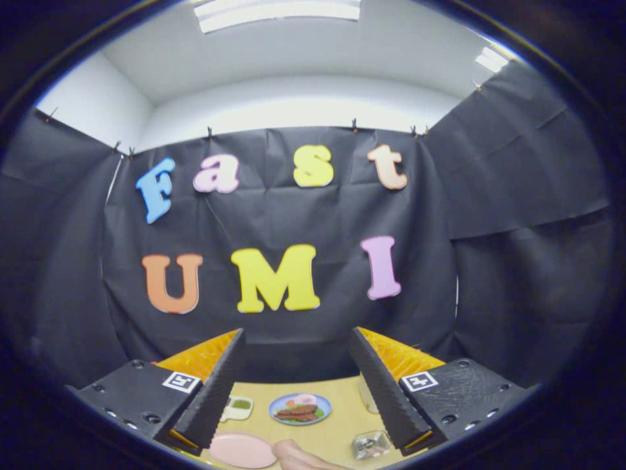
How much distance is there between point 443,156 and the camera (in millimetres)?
868

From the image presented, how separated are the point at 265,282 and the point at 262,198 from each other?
0.408 meters

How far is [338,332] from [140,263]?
98.7 cm

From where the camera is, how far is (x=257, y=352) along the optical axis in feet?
2.419

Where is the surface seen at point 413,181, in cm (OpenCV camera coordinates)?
(50.8, -30.7, 94.5)

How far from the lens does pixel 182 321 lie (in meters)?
0.721

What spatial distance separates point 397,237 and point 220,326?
0.893 meters

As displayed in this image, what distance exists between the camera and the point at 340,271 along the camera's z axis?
0.861 m

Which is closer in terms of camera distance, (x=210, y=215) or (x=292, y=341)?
(x=292, y=341)

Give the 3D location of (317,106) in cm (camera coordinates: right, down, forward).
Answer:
(4.4, -89.9, 104.7)

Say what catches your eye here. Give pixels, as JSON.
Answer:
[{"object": "pink plate", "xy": [242, 450]}, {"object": "yellow table", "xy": [333, 431]}, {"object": "small wire cutlery holder", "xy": [371, 444]}, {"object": "small white dish", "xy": [237, 408]}, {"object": "blue plate", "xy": [300, 409]}, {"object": "pale cup", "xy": [366, 395]}]

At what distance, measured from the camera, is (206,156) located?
2.920 feet

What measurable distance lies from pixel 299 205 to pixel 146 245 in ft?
2.508

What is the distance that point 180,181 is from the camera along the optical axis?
2.778ft

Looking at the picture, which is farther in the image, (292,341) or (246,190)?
(246,190)

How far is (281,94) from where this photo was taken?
1061 mm

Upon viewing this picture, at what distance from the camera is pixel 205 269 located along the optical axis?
2.598 feet
